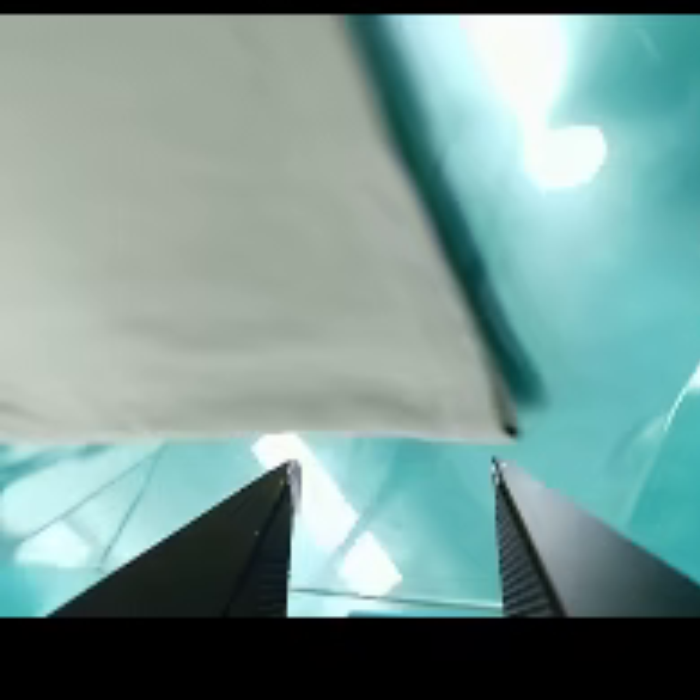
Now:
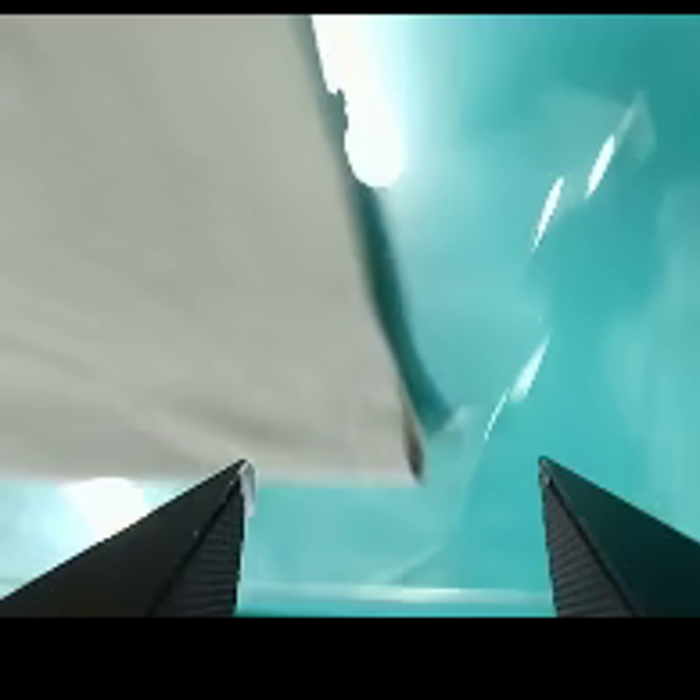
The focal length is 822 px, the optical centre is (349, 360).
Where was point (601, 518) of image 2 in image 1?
on the gripper
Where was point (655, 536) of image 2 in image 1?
on the gripper
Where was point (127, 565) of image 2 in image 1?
on the gripper
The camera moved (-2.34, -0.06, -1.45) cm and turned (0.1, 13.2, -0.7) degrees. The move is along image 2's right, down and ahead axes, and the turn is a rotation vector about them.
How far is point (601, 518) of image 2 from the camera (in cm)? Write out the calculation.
Same point in image 1: it moves with the camera, so can't triangulate
Depth by eye ≈ 13.5 cm
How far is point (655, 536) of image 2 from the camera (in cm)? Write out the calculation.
Same point in image 1: it moves with the camera, so can't triangulate
Depth by eye ≈ 12.7 cm
